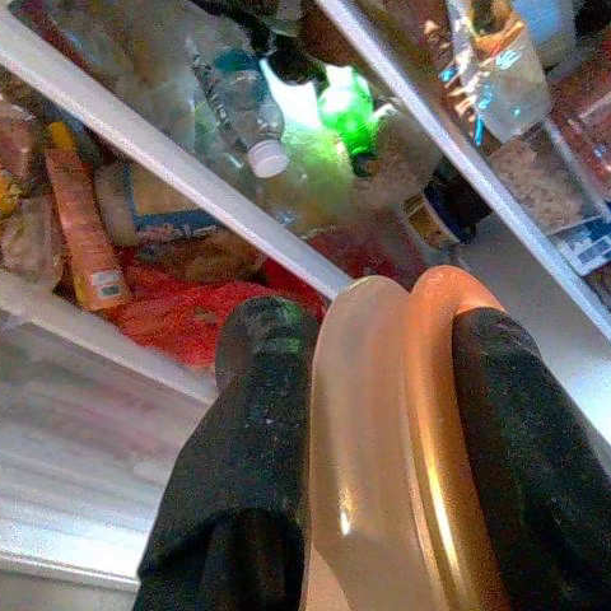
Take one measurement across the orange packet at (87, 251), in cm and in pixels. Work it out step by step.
Physical size: about 14.2 cm
Endpoints: (52, 149), (107, 307)
Size in the image = sqrt((107 - 52)^2 + (307 - 149)^2) = 167 px
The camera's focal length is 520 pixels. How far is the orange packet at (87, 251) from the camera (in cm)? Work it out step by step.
Depth = focal length * physical size / size in the image = 520 * 14.2 / 167 = 44.2 cm
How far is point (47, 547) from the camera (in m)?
0.62
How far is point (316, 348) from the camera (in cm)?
8.4
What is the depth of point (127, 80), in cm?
48.2
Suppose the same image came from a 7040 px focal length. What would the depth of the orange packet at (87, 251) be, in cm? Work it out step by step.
Depth = focal length * physical size / size in the image = 7040 * 14.2 / 167 = 598.6 cm
